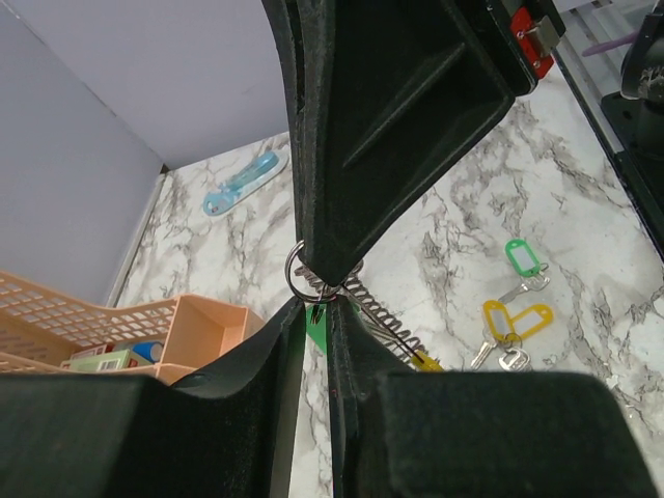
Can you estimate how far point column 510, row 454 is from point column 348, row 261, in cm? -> Approx. 9.9 centimetres
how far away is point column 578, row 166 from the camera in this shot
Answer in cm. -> Approx. 45.7 centimetres
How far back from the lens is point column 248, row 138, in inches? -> Approx. 31.7 inches
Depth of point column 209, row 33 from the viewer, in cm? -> Approx. 64.2 centimetres
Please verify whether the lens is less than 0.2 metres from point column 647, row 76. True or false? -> False
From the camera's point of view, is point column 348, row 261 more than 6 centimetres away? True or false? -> True
